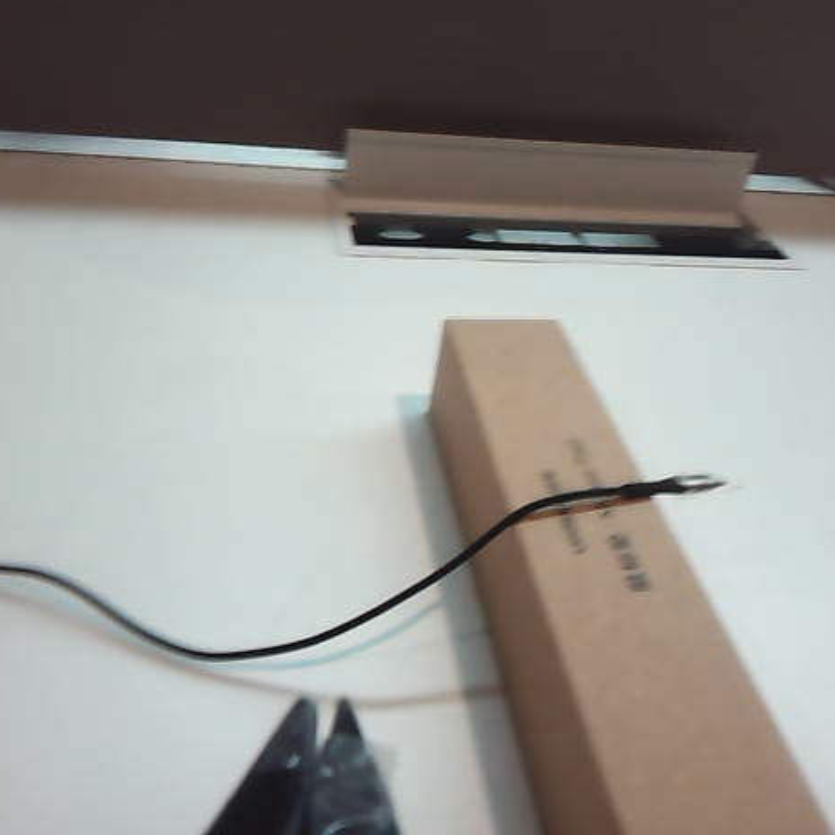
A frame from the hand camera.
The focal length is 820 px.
Operator: gripper cam: up or down to line up with the cardboard box located at column 648, row 736? Reply in plain English.
Robot: To be aimed dead at the cardboard box located at column 648, row 736, I should move in my camera view down.
Operator: Would you need to slide right to line up with the cardboard box located at column 648, row 736?
Robot: yep
Operator: The cardboard box located at column 648, row 736: how far in front of the fingers, along the direction the hand points, in inches? Reply in plain English.
Robot: The along-axis distance from the fingertips to the cardboard box located at column 648, row 736 works out to 4.4 inches.
